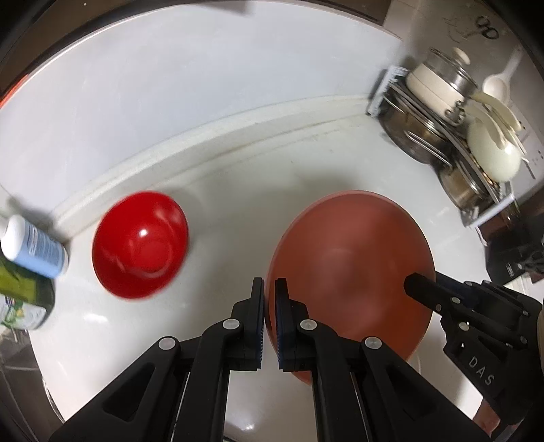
Q1. What is the distance between the camera and point (x=173, y=323) (cm)?
A1. 20.3 centimeters.

Q2. What is the distance between the camera and point (x=167, y=273) (cm)?
A2. 20.3 centimeters.

Q3. What is the distance between the camera and point (x=305, y=91) (cm)?
A3. 29.6 centimeters.

Q4. What is the distance between the camera and point (x=305, y=176) (cm)?
A4. 30.9 centimeters.

Q5. What is the distance between the camera and point (x=189, y=400) (cm)?
A5. 3.9 centimeters.

